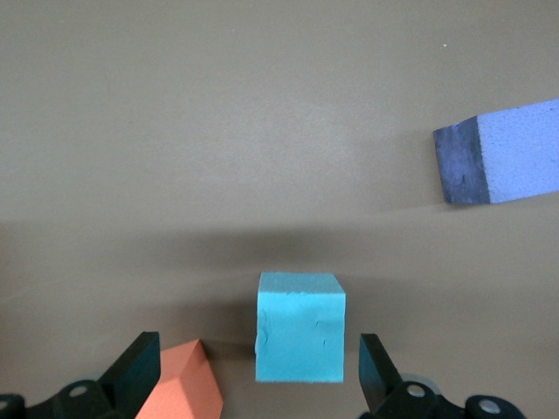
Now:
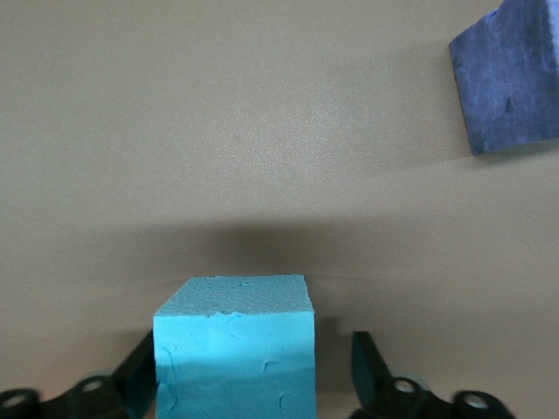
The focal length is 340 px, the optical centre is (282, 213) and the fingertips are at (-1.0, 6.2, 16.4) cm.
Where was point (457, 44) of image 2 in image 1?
[437, 134]
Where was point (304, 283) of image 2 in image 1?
[335, 278]
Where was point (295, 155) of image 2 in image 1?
[330, 197]
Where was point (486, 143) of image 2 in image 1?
[452, 197]
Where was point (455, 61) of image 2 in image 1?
[436, 143]
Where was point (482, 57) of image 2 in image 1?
[450, 147]
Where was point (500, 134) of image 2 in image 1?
[459, 194]
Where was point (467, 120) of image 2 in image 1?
[442, 181]
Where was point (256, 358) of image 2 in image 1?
[312, 319]
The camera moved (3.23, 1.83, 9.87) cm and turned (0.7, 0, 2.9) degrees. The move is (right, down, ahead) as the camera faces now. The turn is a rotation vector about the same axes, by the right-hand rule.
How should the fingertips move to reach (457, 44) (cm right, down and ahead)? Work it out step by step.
Match in image 1: (437, 134)
Lens distortion: small
With the camera's turn undone = (437, 134) rotated by (-0.7, 0, -2.9) degrees = (432, 131)
Parallax in y = 131 − 44 = 87 px
Pixels from centre = 131 − 213 = -82 px
Depth = (focal length × move down − pixels from centre × move ahead) ÷ parallax = (340 × 1.83 − (-82) × 9.87) ÷ 87 = (622.2 − (-809.34)) ÷ 87 = 1431.54 ÷ 87 = 16.5 cm
Right of the camera ≈ 8.7 cm
Down from the camera ≈ -8.4 cm
Offset = (right, down, depth) − fingertips = (8.7, -8.4, 16.5) − (-1.0, 6.2, 16.4) = (9.7, -14.6, 0.1) cm
Between the fingers? no
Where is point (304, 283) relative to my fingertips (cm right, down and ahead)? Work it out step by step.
Match in image 1: (335, 278)
Lens distortion: small
With the camera's turn undone = (335, 278) rotated by (-0.7, 0, -2.9) degrees = (338, 280)
Parallax in x = 338 − 304 = 34 px
Pixels from centre = 338 − 282 = 56 px
Depth = (focal length × move right − pixels from centre × move ahead) ÷ parallax = (340 × 3.23 − 56 × 9.87) ÷ 34 = (1098.2 − 552.72) ÷ 34 = 545.48 ÷ 34 = 16.0 cm
Right of the camera = (x − centre x) × depth ÷ focal length = (304 − 282) × 16.0 ÷ 340 = 1.0 cm
Down from the camera = (y − centre y) × depth ÷ focal length = (283 − 213) × 16.0 ÷ 340 = 3.3 cm
Offset = (right, down, depth) − fingertips = (1.0, 3.3, 16.0) − (-1.0, 6.2, 16.4) = (2.0, -2.9, -0.4) cm
Between the fingers? no
